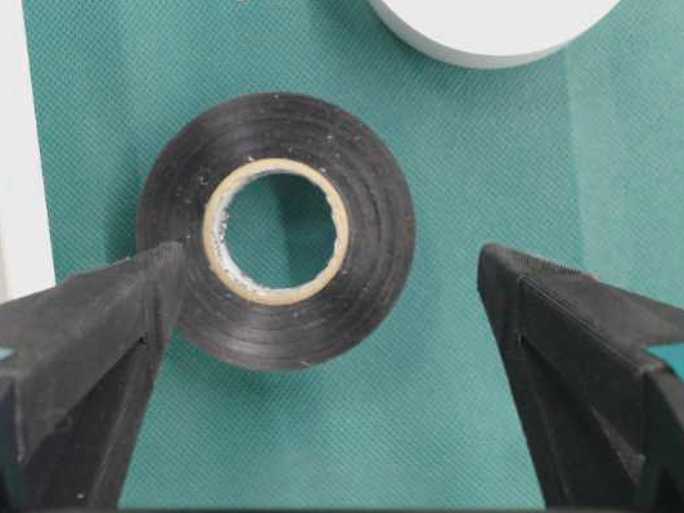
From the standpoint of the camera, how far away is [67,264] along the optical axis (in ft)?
0.726

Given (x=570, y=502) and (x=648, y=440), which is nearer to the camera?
(x=648, y=440)

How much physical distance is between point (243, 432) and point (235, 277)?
1.76 inches

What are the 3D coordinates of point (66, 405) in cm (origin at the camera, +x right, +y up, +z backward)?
(-3.7, -2.0, -11.0)

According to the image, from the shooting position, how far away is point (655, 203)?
22.3cm

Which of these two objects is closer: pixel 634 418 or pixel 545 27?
pixel 634 418

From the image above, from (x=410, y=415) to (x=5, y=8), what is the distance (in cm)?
14.4

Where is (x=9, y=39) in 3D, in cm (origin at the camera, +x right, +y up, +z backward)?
(-7.4, 4.9, -17.8)

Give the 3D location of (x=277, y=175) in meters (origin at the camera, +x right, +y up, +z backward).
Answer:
(-0.018, 0.022, -0.222)

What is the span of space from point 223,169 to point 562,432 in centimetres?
10.8

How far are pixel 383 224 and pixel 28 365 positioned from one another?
11.9 centimetres

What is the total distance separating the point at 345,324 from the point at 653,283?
85 millimetres

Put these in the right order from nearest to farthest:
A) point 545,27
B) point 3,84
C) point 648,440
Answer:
point 648,440 → point 3,84 → point 545,27

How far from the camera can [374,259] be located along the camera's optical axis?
205mm

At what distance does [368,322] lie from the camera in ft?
0.675

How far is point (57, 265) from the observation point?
0.221 metres

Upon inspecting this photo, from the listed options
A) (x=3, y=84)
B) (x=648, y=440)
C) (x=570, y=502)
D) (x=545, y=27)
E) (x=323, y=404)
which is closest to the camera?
(x=648, y=440)

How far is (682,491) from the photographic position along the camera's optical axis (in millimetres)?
90

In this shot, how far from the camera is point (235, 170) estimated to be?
0.204 metres

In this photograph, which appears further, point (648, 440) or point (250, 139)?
point (250, 139)

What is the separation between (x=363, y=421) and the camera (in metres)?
0.224

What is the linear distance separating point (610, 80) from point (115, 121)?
0.441ft

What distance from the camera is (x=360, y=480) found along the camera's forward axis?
8.84 inches
